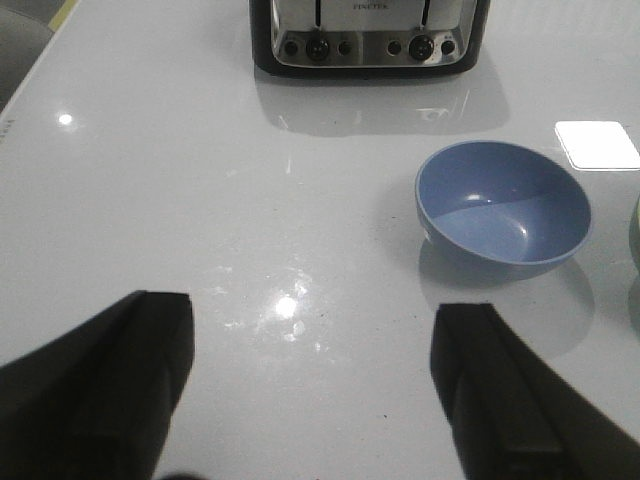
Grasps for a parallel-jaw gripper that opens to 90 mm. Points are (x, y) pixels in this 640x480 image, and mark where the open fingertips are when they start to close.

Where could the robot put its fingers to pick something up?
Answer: [[519, 247], [596, 288]]

